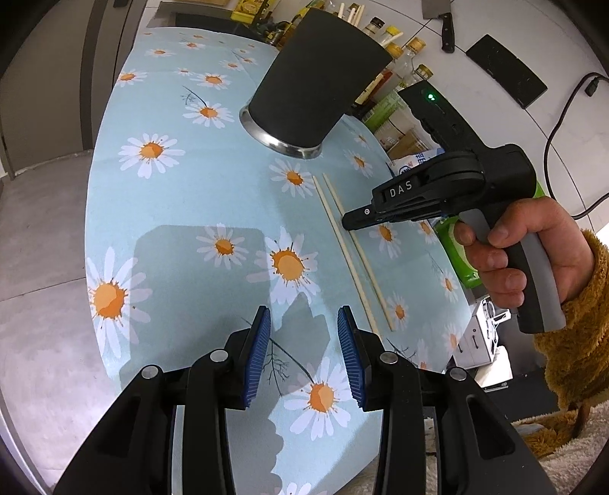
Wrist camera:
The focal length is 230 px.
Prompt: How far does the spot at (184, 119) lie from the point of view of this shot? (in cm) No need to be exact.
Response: about 20 centimeters

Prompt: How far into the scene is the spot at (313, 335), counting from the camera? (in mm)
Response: about 170 millimeters

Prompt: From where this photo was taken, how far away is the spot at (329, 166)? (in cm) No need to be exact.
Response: about 29 centimeters

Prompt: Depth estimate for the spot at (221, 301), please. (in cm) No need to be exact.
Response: about 15 centimeters

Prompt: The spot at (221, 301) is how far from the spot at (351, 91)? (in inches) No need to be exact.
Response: about 9 inches

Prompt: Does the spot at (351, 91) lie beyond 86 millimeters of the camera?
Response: yep

